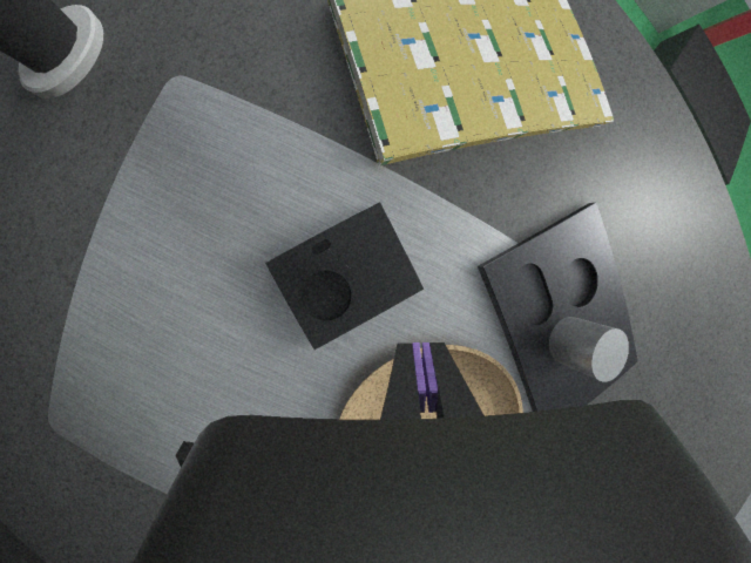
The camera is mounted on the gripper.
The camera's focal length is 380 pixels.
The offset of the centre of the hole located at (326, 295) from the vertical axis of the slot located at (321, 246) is 1.4 inches.
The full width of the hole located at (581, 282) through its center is 1.8 inches.
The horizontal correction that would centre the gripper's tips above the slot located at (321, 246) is 1.7 inches.
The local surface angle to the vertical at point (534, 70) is 90°.
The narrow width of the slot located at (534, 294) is 1.2 inches.
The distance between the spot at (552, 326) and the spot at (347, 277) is 7.4 inches.
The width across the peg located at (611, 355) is 1.7 inches.
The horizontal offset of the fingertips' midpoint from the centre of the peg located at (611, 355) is 7.9 inches.
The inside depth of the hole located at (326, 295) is 0.3 inches.
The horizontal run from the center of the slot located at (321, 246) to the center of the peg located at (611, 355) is 9.2 inches.
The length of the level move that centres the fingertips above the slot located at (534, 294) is 6.0 inches.
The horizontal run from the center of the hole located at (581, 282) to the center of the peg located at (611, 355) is 2.1 inches.
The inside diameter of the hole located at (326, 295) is 1.4 inches.
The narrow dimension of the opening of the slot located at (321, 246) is 0.3 inches.
